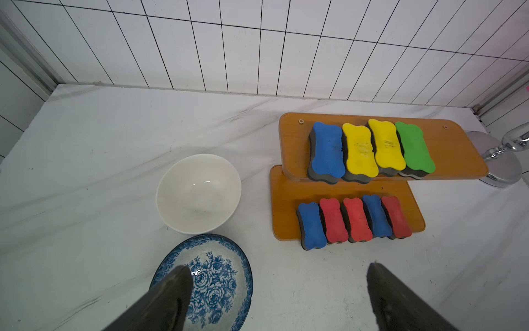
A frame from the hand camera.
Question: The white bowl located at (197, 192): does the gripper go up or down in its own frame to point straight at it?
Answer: down

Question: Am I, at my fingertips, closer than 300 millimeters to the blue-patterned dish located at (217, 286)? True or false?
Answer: true

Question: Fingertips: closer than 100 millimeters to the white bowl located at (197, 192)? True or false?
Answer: false

